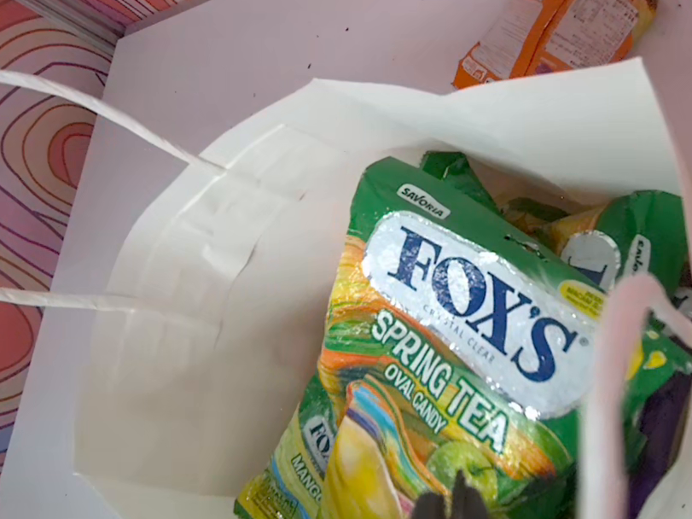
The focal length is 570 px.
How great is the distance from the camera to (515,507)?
182mm

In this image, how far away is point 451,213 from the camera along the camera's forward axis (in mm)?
205

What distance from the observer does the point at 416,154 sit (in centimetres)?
24.4

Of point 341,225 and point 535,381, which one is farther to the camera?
point 341,225

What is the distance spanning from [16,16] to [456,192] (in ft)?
2.91

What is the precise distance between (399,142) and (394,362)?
3.34 inches

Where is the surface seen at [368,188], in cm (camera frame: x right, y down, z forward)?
(1.0, -2.6, 22.2)

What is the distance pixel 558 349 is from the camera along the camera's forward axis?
173 millimetres

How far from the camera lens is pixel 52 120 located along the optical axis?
913 millimetres

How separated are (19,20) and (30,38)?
2.5 centimetres

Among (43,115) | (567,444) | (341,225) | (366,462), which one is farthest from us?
(43,115)

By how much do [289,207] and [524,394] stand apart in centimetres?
13.3

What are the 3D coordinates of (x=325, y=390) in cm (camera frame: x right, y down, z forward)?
(-0.6, 4.6, 23.0)

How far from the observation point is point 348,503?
208mm

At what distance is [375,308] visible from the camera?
0.22 m

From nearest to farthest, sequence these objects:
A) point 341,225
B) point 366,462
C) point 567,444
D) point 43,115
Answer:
point 567,444 < point 366,462 < point 341,225 < point 43,115

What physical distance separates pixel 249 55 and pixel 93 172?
301mm

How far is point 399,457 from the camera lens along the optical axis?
199 millimetres

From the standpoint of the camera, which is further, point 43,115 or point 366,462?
point 43,115

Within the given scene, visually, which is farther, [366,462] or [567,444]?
[366,462]

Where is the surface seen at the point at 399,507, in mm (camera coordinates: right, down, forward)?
(19, 74, 195)

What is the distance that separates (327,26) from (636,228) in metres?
0.50

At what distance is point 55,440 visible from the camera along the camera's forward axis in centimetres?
74.5
